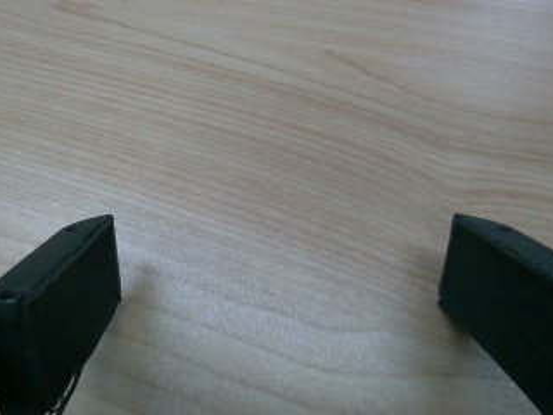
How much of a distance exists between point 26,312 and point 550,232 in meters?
0.129

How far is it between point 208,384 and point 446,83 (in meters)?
0.126

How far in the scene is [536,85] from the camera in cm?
13.9

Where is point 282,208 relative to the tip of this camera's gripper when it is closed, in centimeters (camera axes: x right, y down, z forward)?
(0.1, -0.6, 0.0)

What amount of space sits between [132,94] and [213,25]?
0.046 m

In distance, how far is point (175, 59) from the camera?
14.0cm

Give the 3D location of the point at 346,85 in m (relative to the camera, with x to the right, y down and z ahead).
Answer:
(0.025, -0.043, 0.136)

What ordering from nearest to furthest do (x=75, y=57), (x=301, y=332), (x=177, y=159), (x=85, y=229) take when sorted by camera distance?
(x=85, y=229) → (x=301, y=332) → (x=177, y=159) → (x=75, y=57)

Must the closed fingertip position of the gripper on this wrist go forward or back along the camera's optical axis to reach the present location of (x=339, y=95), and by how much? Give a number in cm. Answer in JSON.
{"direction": "forward", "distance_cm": 2.1}

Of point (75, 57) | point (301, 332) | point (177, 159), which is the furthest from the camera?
point (75, 57)

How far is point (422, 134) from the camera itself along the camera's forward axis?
0.127 m

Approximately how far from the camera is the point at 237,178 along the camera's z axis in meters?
0.117

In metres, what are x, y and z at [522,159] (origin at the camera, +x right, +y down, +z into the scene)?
(0.077, -0.015, 0.124)

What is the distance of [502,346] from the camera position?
0.237 ft

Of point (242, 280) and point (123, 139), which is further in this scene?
point (123, 139)

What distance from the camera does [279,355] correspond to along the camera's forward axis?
0.094 meters

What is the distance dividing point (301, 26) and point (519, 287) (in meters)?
0.123

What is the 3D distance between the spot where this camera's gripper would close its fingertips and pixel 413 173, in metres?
0.046

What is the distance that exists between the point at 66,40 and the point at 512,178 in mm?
168

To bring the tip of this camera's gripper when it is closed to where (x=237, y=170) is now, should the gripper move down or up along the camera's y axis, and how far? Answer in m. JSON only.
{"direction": "up", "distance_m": 0.018}

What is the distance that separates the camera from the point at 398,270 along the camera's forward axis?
10.5cm

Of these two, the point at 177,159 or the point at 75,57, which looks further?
the point at 75,57

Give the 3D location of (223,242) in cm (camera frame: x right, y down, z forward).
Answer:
(-1.5, 1.0, 10.7)

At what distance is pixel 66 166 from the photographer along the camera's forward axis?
116 millimetres

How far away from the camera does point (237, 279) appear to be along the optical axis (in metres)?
0.102

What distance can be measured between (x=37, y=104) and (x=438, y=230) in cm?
14.0

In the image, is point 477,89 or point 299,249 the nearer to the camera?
point 299,249
